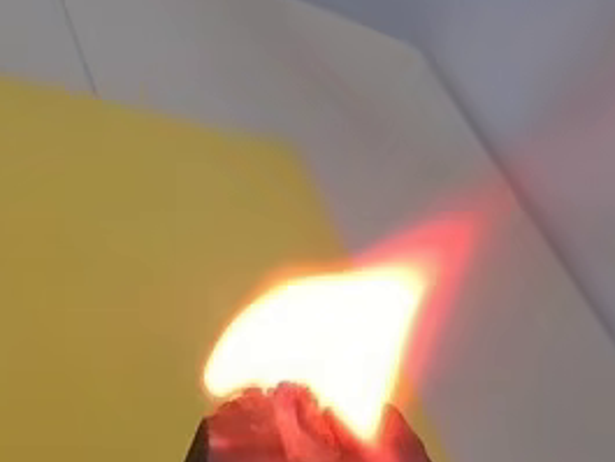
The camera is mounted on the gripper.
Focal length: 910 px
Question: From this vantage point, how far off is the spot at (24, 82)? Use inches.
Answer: Around 16.6 inches.

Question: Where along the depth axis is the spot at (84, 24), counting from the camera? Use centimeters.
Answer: Around 52.5 centimeters.

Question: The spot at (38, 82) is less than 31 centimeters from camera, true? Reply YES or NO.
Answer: NO.

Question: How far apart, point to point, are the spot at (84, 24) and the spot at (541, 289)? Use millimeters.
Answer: Around 361 millimeters.

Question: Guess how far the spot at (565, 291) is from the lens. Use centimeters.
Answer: Around 67.7 centimeters.

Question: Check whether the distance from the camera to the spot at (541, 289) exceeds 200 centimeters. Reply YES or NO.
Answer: NO.

